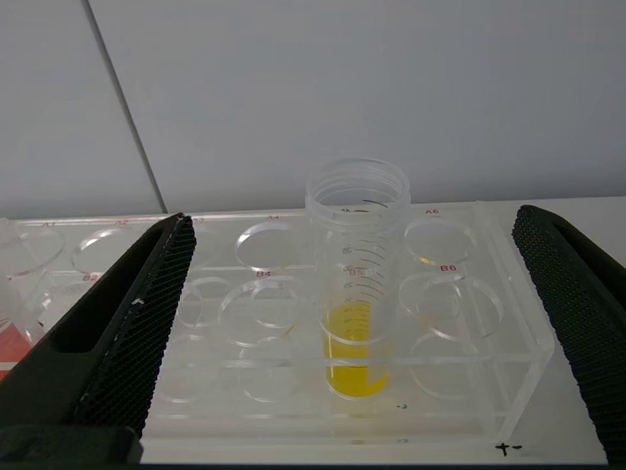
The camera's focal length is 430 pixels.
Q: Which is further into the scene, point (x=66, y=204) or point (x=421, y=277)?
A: Point (x=66, y=204).
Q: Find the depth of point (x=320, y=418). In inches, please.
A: 7.6 in.
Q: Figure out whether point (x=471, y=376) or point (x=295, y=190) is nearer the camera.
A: Point (x=471, y=376).
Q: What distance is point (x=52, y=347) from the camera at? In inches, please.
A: 3.0 in.
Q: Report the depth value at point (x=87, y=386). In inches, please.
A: 2.8 in.
